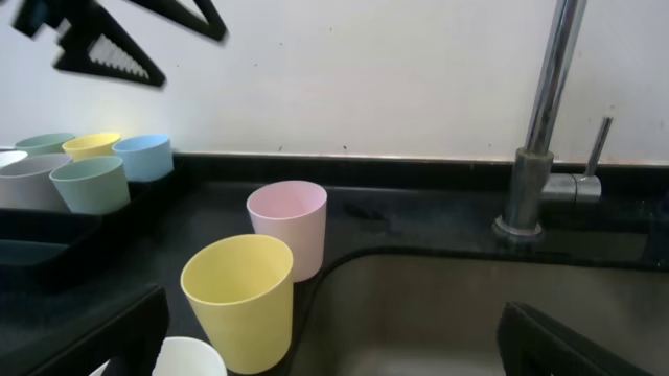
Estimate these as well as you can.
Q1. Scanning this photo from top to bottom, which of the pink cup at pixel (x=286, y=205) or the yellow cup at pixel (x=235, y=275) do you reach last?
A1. the yellow cup

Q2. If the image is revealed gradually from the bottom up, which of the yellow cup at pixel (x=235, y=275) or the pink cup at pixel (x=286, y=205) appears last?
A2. the pink cup

